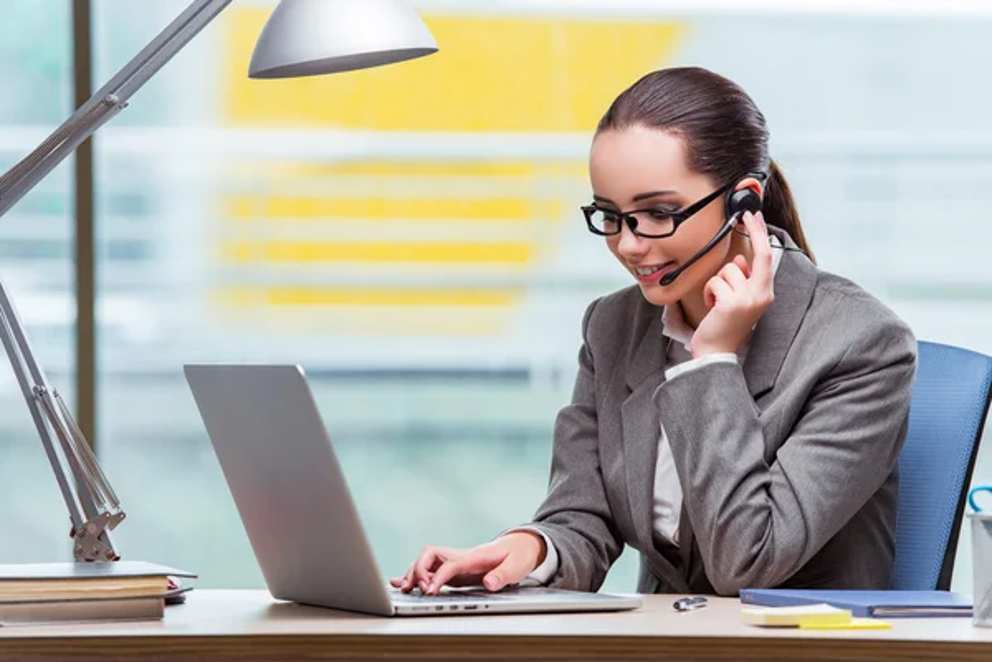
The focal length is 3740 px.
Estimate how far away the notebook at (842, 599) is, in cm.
330.9
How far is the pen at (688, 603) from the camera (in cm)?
338.0
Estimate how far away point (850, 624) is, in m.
3.19
